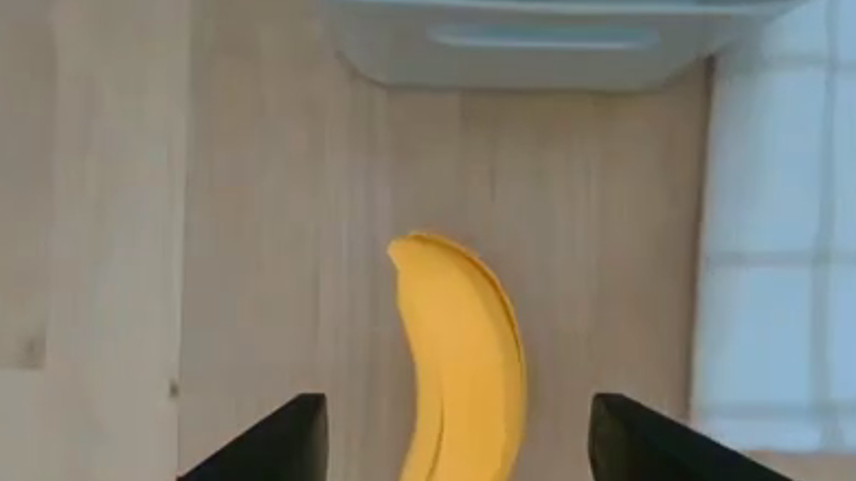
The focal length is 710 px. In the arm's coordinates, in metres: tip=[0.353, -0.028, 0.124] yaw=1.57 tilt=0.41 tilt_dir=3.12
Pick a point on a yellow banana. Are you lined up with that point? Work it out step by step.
Yellow banana: at (459, 383)
Spot straight below the gripper: (434, 395)
Error right in the picture: about 0.008 m
Error up in the picture: about 0.004 m
Picture right, in the arm's axes = (cos(yaw), sin(yaw)) = (cos(1.57), sin(1.57)) = (0.001, 1.000)
Picture up, in the arm's axes = (-sin(yaw), cos(yaw)) = (-1.000, 0.001)
Move = error right * picture right + error up * picture up = 0.008 * (0.001, 1.000) + 0.004 * (-1.000, 0.001) = (-0.004, 0.008) m
Goal = tip + move = (0.353, -0.028) + (-0.004, 0.008) = (0.349, -0.020) m
Length of the move = sqrt((-0.004)^2 + 0.008^2) = 0.009 m
Lined up (within 0.02 m)? 0.009 < 0.02, so yes
